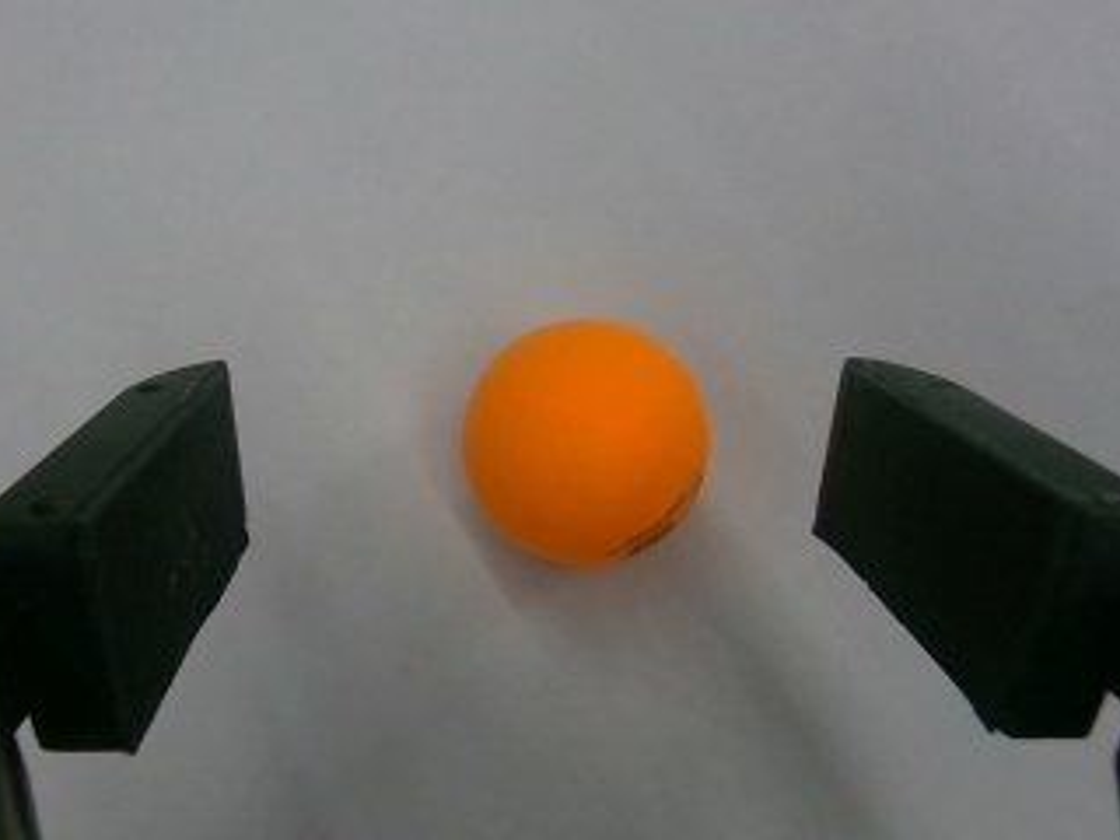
I'd like to know the width of the orange ball.
about 39 mm
